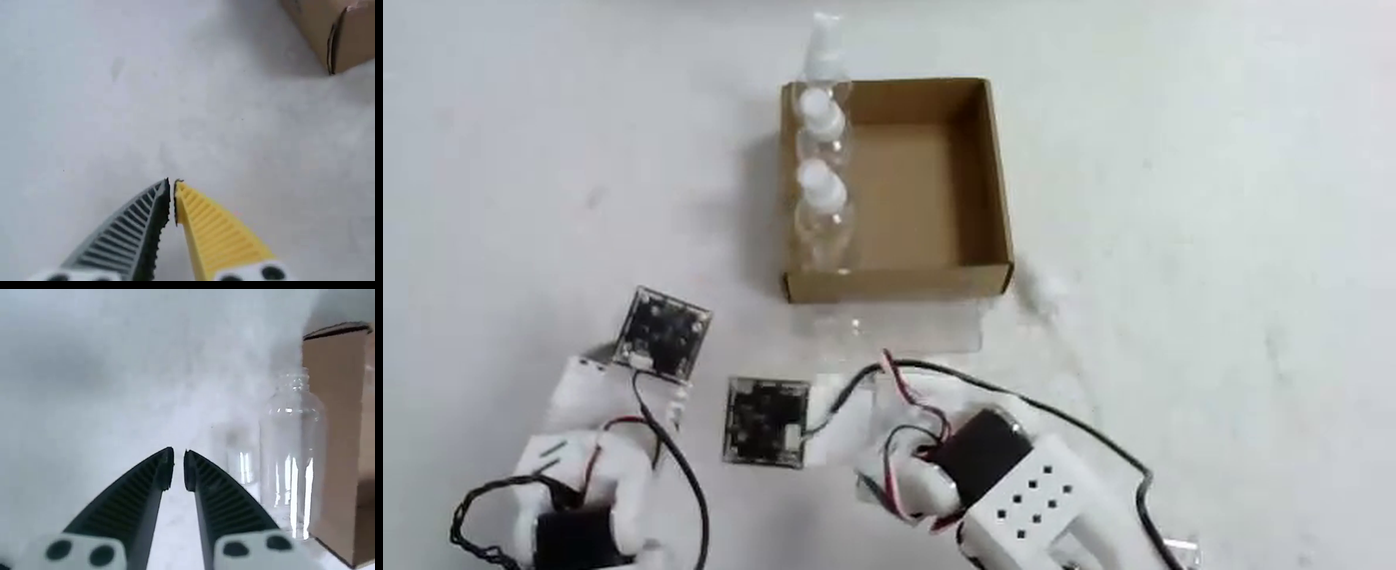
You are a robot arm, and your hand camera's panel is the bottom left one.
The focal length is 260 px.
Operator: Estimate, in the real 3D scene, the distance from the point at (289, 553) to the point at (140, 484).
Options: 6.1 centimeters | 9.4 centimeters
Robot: 6.1 centimeters
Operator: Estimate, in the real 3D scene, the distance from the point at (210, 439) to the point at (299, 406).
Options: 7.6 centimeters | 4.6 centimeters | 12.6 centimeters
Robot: 7.6 centimeters
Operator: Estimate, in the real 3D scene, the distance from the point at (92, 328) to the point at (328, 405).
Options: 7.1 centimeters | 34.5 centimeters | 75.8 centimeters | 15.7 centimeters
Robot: 15.7 centimeters
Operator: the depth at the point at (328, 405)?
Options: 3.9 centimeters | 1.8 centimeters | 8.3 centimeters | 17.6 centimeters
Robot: 17.6 centimeters
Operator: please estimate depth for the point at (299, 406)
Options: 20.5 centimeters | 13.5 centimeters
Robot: 20.5 centimeters
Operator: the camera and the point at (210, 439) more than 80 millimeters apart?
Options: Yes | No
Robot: Yes
